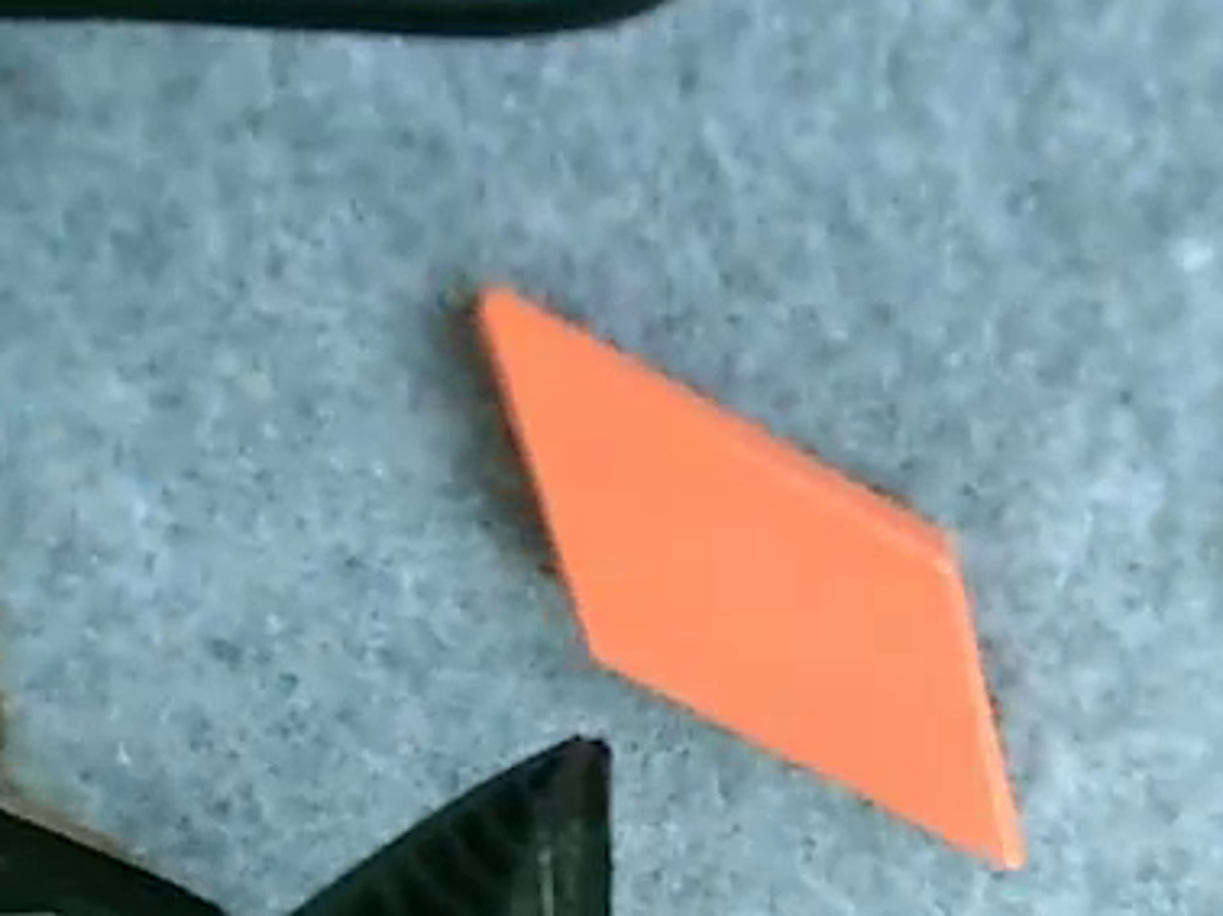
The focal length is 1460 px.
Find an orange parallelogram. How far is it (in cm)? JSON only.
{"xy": [742, 580], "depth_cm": 12.6}
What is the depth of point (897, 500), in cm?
13.3
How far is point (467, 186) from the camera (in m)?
0.123
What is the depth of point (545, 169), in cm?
12.2
